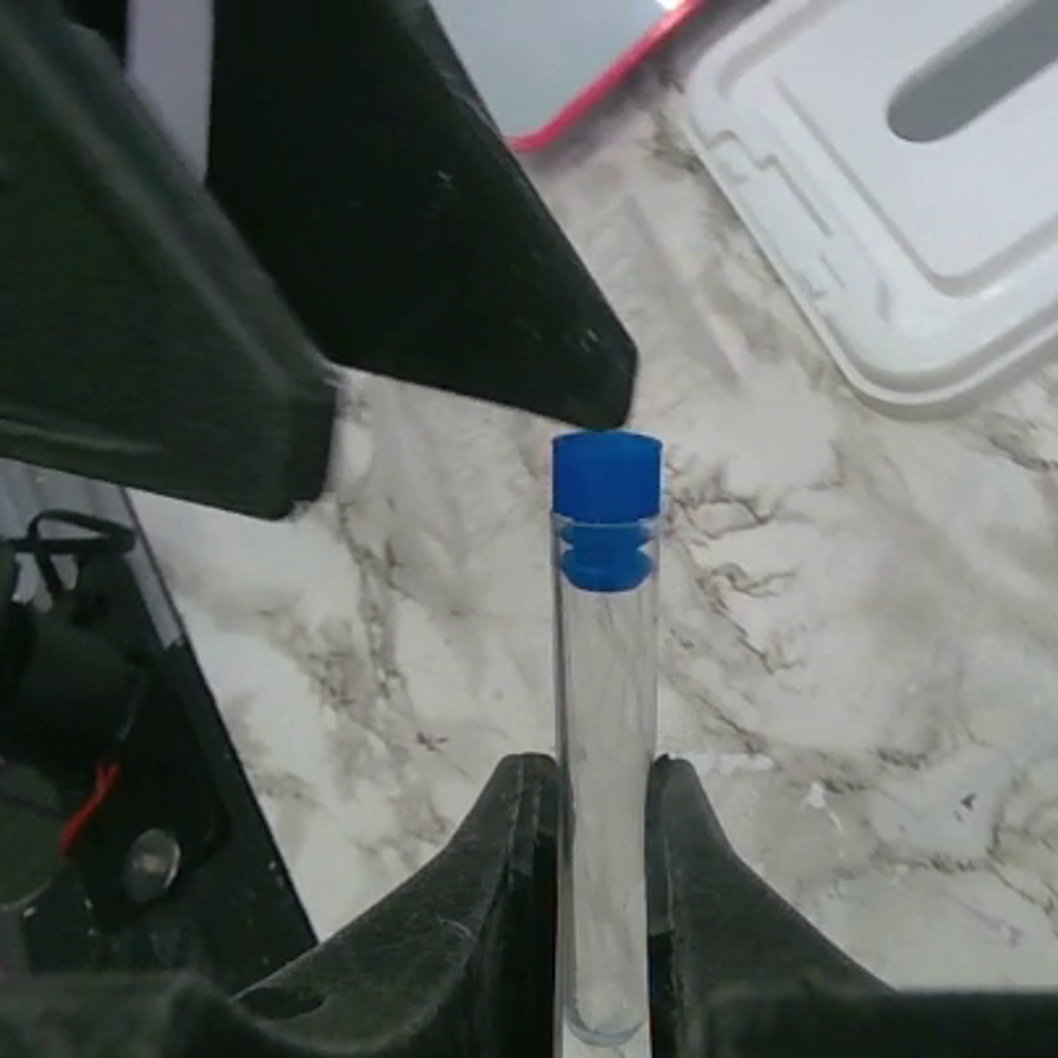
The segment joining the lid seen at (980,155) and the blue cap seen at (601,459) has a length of 0.32 meters.
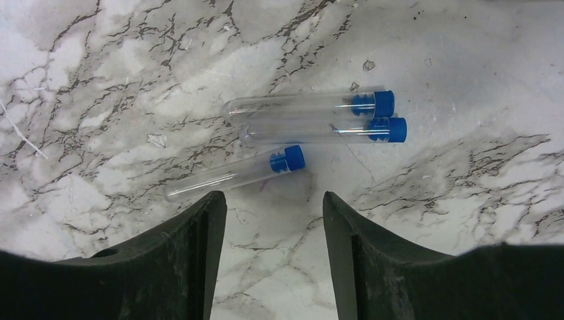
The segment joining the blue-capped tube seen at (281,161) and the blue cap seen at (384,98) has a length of 0.06 meters.
